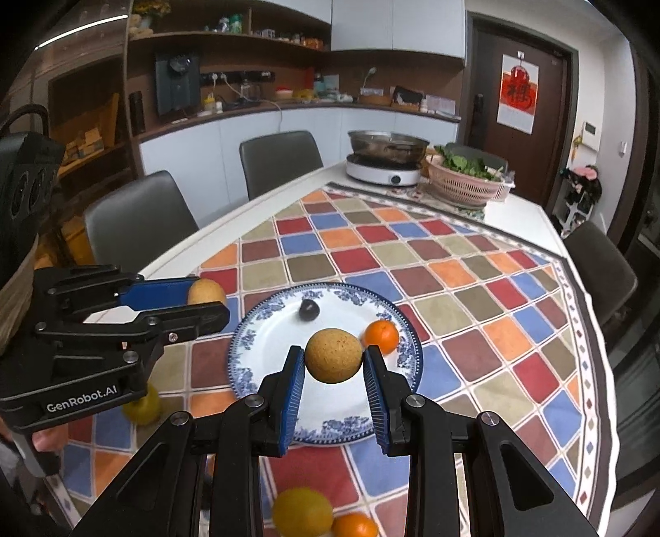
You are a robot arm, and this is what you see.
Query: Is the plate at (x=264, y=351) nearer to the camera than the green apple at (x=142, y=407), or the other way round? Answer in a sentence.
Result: Between the green apple at (x=142, y=407) and the plate at (x=264, y=351), the lens is nearest to the green apple.
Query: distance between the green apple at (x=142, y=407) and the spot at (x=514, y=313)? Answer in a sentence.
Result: In the real scene, the green apple at (x=142, y=407) and the spot at (x=514, y=313) are separated by 50.3 cm, point to point.
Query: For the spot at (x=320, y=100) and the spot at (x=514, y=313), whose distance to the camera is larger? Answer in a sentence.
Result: Between the spot at (x=320, y=100) and the spot at (x=514, y=313), the object deeper in the scene is the spot at (x=320, y=100).
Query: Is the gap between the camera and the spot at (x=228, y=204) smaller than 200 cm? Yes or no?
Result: yes
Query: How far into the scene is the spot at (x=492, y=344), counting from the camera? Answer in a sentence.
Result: The photo places the spot at (x=492, y=344) at a depth of 28.7 cm.
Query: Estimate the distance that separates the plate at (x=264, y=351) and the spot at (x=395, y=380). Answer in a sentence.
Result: The spot at (x=395, y=380) lies at a distance from the plate at (x=264, y=351) of about 21.9 cm.
